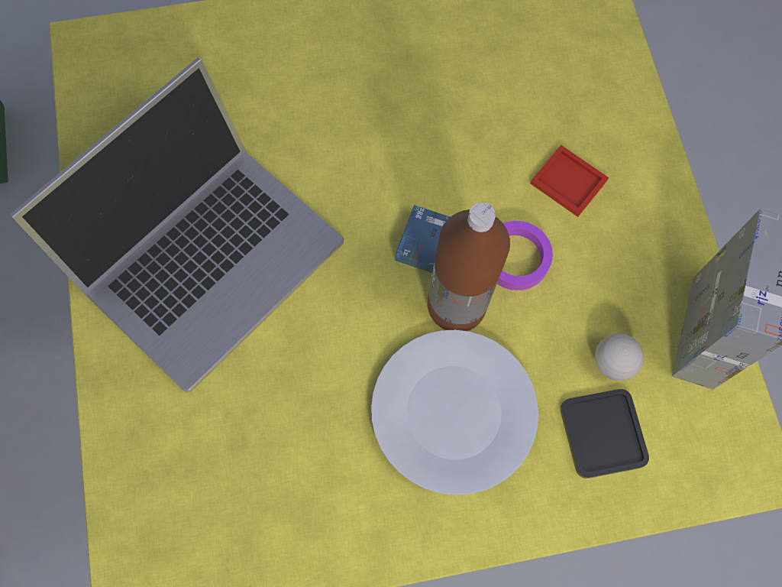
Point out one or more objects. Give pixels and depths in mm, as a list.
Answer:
- tray (569, 180): 1361 mm

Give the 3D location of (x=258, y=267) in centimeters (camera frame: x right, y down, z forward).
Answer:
(-19.6, -3.8, 129.0)

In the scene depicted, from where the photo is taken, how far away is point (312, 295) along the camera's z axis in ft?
4.233

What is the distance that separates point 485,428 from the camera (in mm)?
1224

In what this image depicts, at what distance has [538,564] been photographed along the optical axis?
2.046m

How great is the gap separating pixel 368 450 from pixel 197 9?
0.790 meters

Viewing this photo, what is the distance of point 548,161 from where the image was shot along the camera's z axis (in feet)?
4.471

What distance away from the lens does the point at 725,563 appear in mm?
2056

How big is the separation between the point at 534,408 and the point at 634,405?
0.144m

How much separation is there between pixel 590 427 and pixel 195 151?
0.693 m

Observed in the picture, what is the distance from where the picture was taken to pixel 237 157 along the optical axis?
1350mm

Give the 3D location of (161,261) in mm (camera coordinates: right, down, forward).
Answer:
(-339, -48, 1290)

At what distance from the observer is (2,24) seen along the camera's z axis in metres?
2.526

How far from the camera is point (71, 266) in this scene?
1219 millimetres

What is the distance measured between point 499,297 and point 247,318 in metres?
0.372

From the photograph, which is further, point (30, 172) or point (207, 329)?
point (30, 172)

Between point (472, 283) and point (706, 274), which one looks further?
point (706, 274)

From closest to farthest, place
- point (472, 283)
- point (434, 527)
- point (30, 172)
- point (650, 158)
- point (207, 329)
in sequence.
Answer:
1. point (472, 283)
2. point (434, 527)
3. point (207, 329)
4. point (650, 158)
5. point (30, 172)
